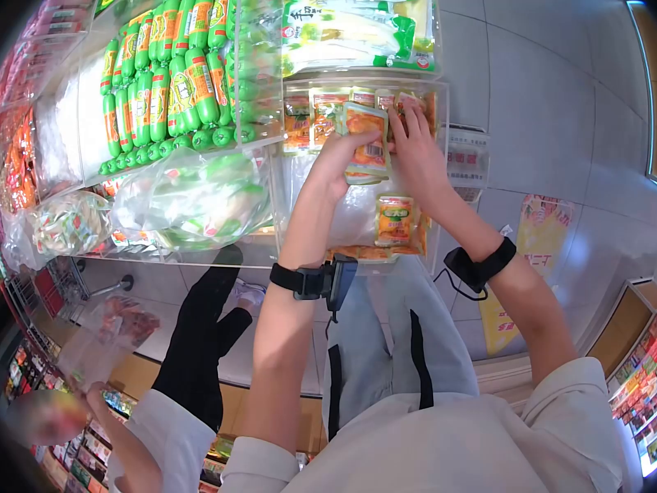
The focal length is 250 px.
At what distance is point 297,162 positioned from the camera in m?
0.398

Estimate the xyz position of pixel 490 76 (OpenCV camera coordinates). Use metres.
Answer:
(0.698, -0.756, 0.749)

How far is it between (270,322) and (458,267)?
0.803ft

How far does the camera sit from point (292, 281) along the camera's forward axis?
0.272 meters

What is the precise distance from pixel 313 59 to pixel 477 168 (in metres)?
0.862

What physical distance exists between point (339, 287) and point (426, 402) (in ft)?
0.810

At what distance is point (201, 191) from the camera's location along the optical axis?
0.293 m

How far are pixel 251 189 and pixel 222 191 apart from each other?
0.146 feet

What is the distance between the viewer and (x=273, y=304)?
272 mm

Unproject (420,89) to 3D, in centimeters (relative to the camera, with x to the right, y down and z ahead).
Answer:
(14.2, -24.9, 32.6)

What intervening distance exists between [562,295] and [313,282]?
2022 mm

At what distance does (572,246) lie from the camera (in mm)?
1092

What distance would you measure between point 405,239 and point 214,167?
337 mm

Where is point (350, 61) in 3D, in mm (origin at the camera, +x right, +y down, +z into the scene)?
(25, -241, 265)

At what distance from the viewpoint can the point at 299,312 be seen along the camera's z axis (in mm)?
271

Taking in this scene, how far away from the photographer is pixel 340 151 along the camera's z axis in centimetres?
28.3

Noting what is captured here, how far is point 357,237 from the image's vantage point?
45.5cm

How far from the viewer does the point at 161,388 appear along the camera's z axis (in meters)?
0.536
